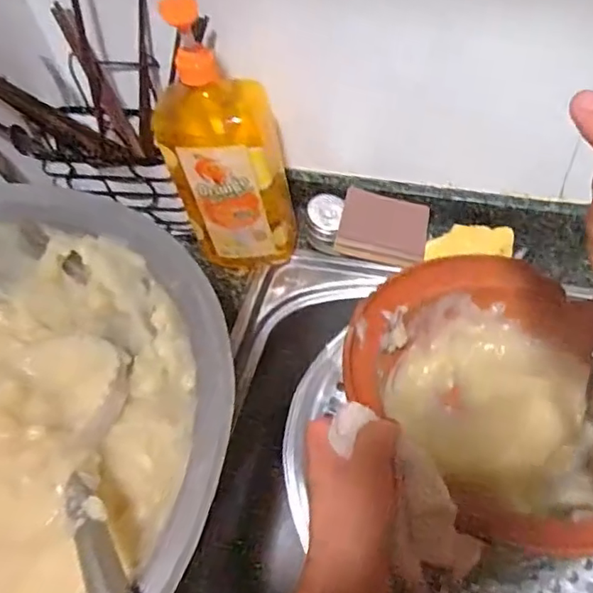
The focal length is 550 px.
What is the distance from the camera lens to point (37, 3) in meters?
0.599

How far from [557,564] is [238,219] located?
0.438m

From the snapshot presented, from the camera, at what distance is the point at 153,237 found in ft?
1.463

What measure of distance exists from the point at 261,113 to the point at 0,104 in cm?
23.5

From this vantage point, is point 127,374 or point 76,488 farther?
point 127,374

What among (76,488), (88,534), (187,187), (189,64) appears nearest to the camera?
(88,534)

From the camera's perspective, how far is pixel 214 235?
2.050 ft

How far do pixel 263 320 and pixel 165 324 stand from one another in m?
0.191

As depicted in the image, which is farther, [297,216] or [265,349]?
[297,216]

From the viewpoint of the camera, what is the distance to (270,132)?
58.5 centimetres

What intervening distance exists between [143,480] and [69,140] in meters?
0.373

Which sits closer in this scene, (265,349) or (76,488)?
(76,488)

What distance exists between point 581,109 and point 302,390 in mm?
355

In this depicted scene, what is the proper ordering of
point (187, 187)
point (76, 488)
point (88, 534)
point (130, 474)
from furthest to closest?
1. point (187, 187)
2. point (130, 474)
3. point (76, 488)
4. point (88, 534)

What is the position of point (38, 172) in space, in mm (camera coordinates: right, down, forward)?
(-264, -130, 631)

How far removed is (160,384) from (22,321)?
0.146m

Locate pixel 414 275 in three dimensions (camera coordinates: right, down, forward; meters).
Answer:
(0.101, -0.018, 0.461)

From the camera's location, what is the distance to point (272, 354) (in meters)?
0.618

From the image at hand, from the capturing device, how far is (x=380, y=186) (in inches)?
26.02

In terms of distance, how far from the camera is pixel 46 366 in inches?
20.26

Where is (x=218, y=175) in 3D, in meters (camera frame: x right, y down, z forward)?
(-0.073, -0.119, 0.562)

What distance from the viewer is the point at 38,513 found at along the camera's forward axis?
419 mm

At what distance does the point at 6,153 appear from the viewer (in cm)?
59.5
